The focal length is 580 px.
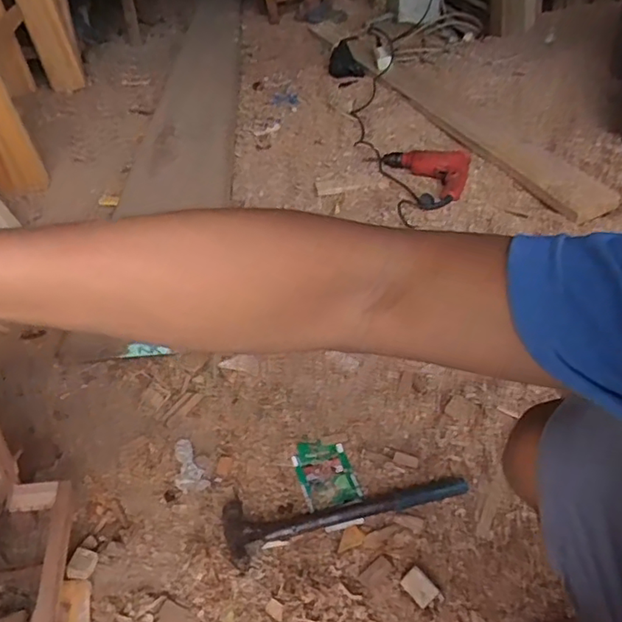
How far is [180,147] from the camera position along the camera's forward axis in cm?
171.0

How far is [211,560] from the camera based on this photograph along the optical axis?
2.496ft

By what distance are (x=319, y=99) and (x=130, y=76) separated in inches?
38.14

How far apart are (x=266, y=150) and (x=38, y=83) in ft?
4.498

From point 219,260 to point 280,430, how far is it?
0.687 m

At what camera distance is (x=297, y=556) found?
2.516ft

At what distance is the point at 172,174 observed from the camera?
5.691 ft

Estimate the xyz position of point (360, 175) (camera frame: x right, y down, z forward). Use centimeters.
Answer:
(13.6, -37.7, 161.0)

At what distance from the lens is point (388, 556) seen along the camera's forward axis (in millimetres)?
759

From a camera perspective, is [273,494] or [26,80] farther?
[26,80]

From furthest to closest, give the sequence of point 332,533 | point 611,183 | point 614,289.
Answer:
point 611,183 → point 332,533 → point 614,289

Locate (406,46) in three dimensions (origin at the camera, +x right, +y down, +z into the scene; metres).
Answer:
(0.421, -1.170, 2.552)

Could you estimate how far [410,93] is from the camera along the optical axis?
2.085 m

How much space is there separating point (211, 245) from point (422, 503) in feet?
2.110

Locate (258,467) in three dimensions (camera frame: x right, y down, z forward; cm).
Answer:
(-8.0, 23.7, 87.4)

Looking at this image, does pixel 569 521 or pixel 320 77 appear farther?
pixel 320 77

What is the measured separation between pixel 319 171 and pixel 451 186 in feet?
1.264

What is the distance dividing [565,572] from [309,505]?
43.7cm

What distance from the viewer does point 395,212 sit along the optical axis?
4.645 feet

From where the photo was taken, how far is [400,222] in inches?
54.54

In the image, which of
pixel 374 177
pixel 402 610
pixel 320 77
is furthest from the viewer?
pixel 320 77

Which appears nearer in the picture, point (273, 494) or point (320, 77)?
point (273, 494)

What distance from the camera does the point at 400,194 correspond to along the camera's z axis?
1493 mm
